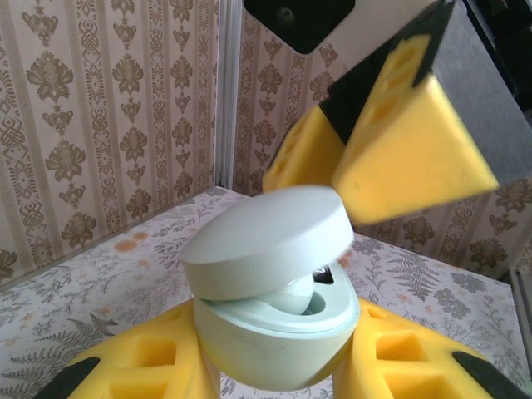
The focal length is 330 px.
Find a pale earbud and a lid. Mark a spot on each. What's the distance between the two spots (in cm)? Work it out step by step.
Pale earbud: pixel (293, 298), depth ≈ 6.6 cm
Lid: pixel (266, 237), depth ≈ 6.2 cm
Offset in the image plane ≈ 1.4 cm
Depth offset = 6.6 - 6.2 = 0.4 cm
Straight-line distance = sqrt(offset in the image plane^2 + depth offset^2) = sqrt(1.4^2 + 0.4^2) = 1.5 cm
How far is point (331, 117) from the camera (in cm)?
15.1
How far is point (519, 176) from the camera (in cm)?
8.9
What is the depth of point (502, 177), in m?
0.086
